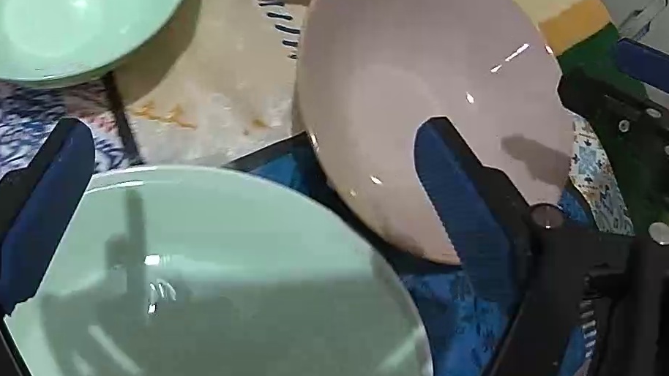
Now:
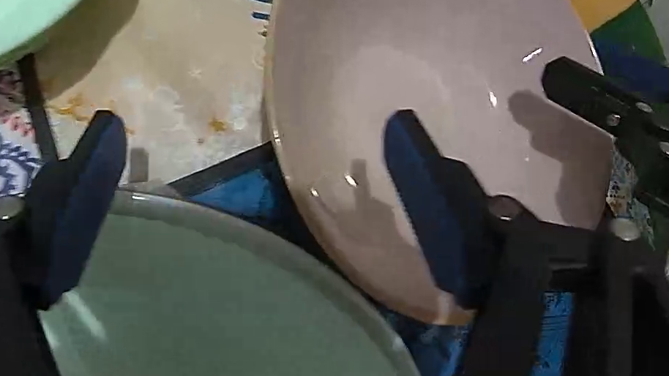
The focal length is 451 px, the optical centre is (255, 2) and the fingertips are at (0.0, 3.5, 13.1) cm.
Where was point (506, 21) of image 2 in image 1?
[484, 44]
